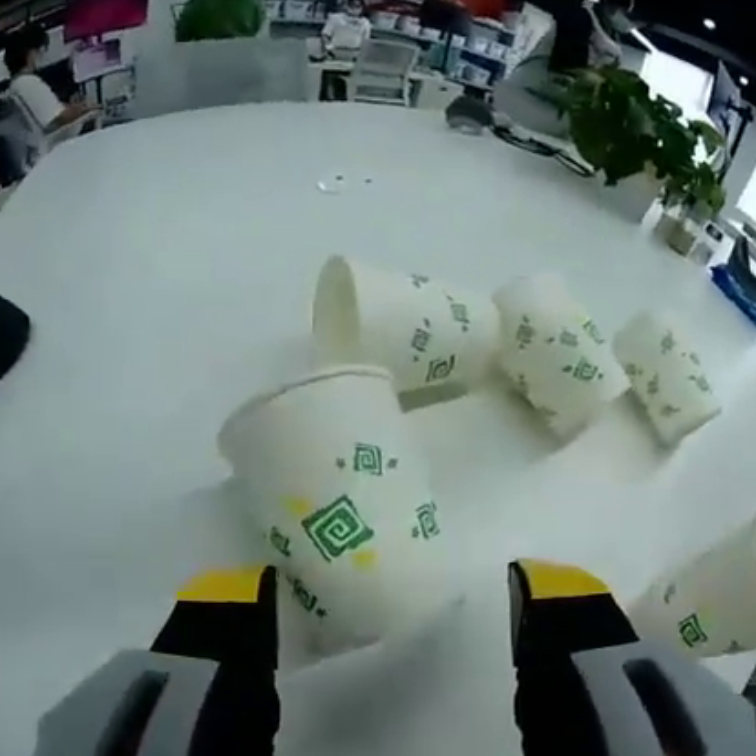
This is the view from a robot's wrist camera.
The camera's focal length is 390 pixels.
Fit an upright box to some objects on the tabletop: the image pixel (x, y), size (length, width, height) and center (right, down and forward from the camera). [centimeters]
white paper cup: [327, 466]; [7.8, 5.6, 7.1]; [-1.3, 5.2, 12.5] cm

